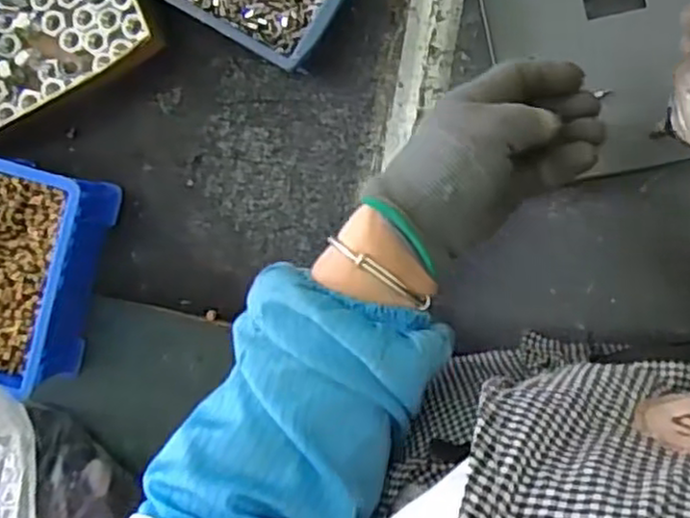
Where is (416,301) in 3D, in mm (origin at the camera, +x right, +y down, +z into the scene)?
(38, 22, 370)

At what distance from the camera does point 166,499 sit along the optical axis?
0.351 m

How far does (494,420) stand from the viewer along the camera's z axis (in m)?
0.239

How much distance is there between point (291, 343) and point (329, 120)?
0.656ft

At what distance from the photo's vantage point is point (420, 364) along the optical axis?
35.4 centimetres

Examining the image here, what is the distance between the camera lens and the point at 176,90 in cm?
51.4

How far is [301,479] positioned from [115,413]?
233mm

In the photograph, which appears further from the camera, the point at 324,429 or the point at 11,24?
the point at 11,24

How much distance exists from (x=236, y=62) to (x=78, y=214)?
0.147 meters

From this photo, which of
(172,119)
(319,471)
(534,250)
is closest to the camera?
(319,471)

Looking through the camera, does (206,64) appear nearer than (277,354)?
No

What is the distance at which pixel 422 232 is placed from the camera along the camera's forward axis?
0.355m

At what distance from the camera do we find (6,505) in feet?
1.264

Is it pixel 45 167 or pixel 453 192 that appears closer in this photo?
pixel 453 192

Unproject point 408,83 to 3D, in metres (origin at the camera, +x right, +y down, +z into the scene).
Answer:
(0.045, -0.124, 0.479)

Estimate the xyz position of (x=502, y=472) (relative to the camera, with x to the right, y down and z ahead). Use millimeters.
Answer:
(49, 65, 221)

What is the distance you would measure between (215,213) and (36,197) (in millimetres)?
115

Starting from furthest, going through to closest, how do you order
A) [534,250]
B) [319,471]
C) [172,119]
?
[172,119]
[534,250]
[319,471]

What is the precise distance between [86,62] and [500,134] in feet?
1.050

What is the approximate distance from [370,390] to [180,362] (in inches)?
8.50

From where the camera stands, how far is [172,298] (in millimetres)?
530

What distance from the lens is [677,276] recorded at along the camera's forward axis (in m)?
0.444

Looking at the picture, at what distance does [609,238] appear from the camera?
1.481 feet
